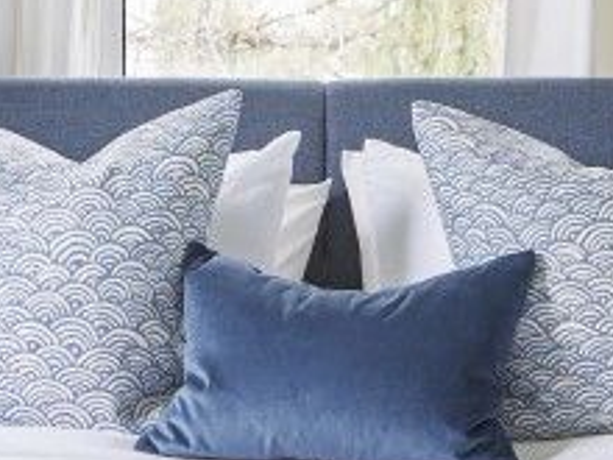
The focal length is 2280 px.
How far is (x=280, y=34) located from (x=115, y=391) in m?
1.16

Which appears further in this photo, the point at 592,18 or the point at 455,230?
the point at 592,18

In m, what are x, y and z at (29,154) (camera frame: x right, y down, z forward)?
(-0.40, -0.11, 3.26)

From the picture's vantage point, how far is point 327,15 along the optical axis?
4.09m

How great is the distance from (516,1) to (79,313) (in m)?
1.11

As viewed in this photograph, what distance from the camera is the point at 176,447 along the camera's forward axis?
297 cm

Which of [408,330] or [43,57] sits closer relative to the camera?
[408,330]

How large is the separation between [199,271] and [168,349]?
131 millimetres

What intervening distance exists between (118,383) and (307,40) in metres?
1.15

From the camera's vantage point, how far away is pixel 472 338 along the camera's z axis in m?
2.99

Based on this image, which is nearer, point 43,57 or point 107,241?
point 107,241

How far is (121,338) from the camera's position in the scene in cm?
313

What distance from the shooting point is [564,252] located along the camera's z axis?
123 inches

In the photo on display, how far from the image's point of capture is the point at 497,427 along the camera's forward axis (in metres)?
2.98

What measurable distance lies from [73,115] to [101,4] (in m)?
0.38

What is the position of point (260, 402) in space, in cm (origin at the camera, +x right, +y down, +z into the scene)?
(-6, 22, 296)

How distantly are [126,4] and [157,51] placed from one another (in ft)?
0.33

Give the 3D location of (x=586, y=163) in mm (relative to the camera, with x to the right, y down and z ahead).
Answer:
(442, -106, 3593)

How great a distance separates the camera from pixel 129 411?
312 cm

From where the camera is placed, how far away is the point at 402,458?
9.60 ft

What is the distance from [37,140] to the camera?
3629 mm
